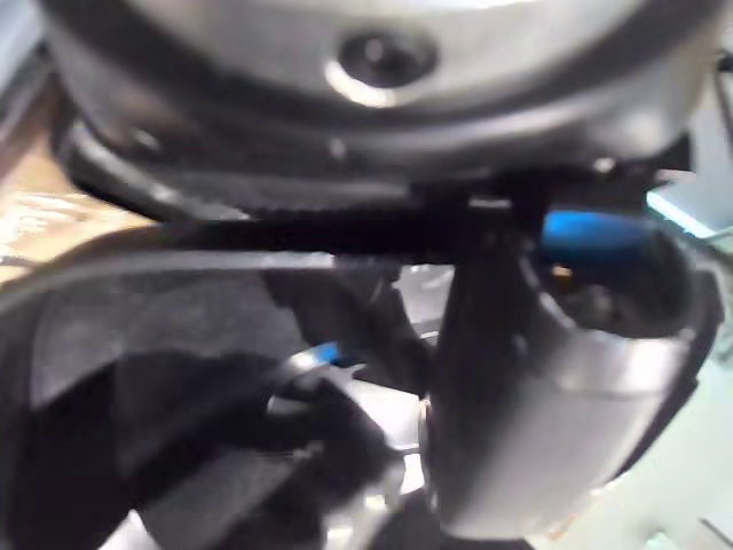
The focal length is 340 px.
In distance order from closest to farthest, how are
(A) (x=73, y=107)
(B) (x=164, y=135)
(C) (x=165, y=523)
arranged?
1. (B) (x=164, y=135)
2. (C) (x=165, y=523)
3. (A) (x=73, y=107)

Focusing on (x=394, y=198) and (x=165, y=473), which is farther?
(x=165, y=473)

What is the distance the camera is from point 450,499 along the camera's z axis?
0.061 metres

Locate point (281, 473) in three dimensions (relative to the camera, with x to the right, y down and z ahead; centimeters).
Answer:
(-3.5, 5.9, 12.0)

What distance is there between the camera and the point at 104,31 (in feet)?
0.199

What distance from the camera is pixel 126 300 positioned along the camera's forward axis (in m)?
0.072

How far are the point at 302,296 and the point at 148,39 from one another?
55 millimetres

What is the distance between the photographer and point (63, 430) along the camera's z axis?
7.9cm

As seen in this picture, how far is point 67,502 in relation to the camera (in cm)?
9.7

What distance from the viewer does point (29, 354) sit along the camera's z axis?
0.070 meters

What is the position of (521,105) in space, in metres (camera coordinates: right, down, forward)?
(0.017, -0.024, 0.043)

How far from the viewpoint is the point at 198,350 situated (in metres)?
0.086

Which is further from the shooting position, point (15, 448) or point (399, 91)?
point (15, 448)

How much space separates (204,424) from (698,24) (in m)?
0.139

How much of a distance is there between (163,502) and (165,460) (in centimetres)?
1.4

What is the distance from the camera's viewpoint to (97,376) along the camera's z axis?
0.078 meters

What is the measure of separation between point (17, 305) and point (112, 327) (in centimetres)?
1.8

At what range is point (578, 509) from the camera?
0.199 feet

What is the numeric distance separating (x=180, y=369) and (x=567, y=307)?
0.094 meters

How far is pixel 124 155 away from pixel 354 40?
7.0 cm

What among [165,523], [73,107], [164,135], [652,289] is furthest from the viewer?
[73,107]

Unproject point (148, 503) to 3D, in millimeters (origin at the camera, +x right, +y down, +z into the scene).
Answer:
(-73, 63, 109)

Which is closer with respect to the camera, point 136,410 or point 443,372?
point 443,372
